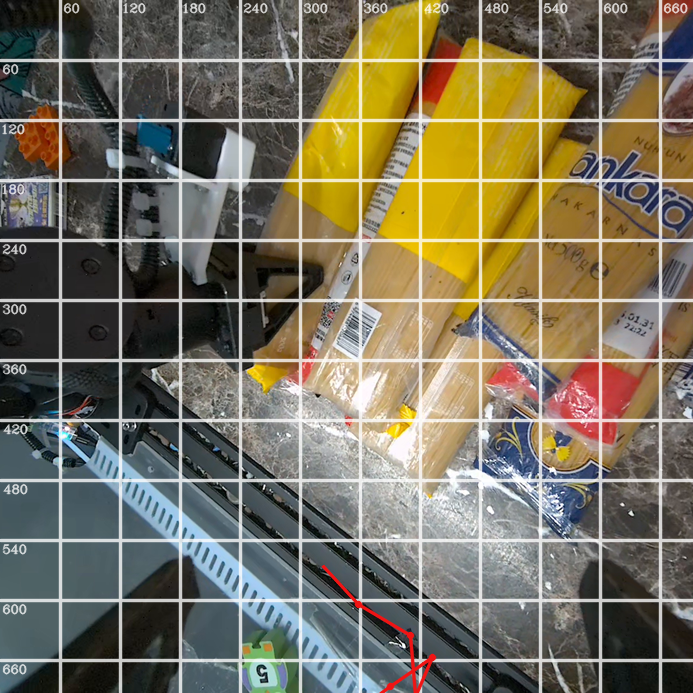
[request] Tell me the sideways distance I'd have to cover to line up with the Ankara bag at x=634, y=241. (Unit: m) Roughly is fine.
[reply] right 0.14 meters
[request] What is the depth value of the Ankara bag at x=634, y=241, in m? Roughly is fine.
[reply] 0.21 meters
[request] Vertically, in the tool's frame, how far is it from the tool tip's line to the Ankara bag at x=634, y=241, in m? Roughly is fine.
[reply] up 0.05 meters
